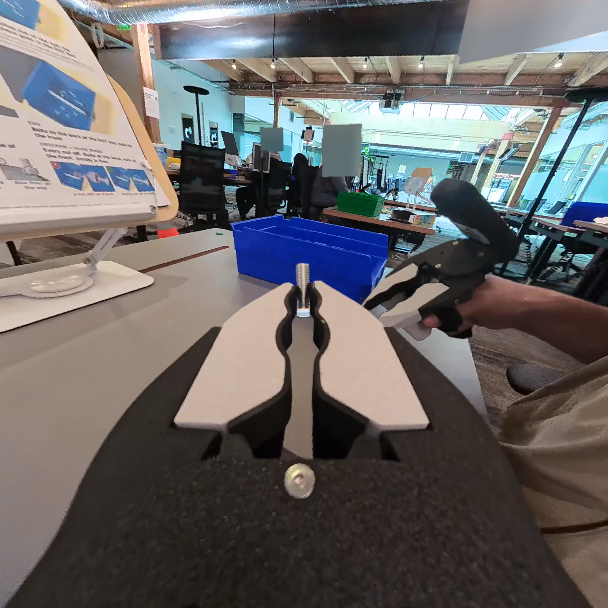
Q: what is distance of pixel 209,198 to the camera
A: 111.4 in or so.
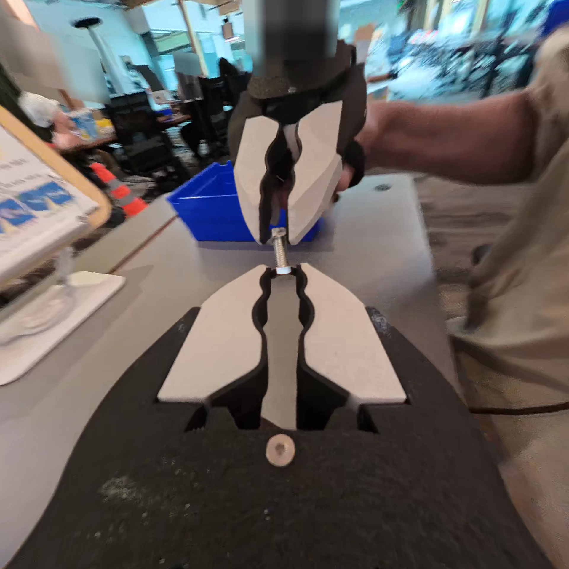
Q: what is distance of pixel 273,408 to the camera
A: 9.4 in or so.
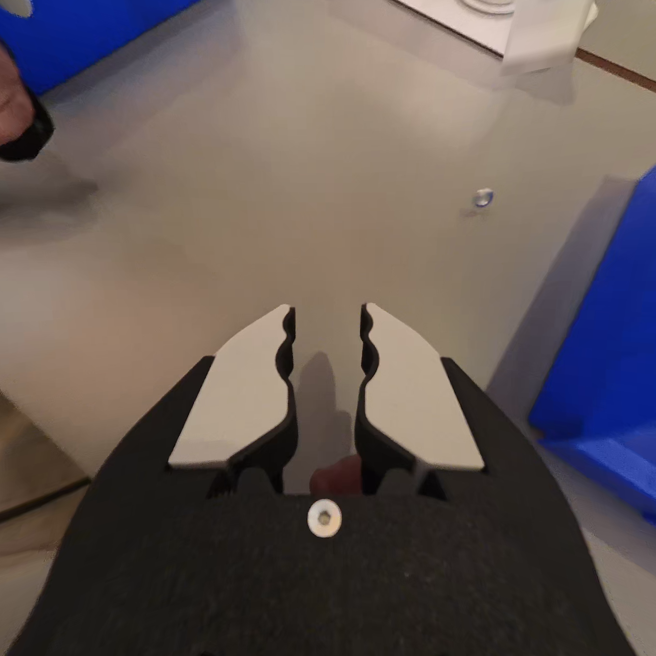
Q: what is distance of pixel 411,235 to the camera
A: 9.0 in or so.
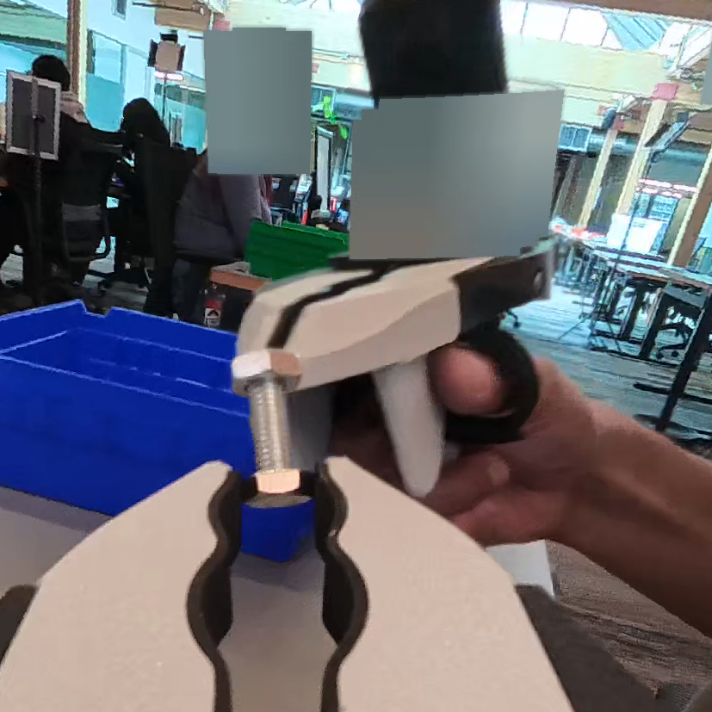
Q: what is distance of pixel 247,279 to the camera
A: 72.9 in or so.
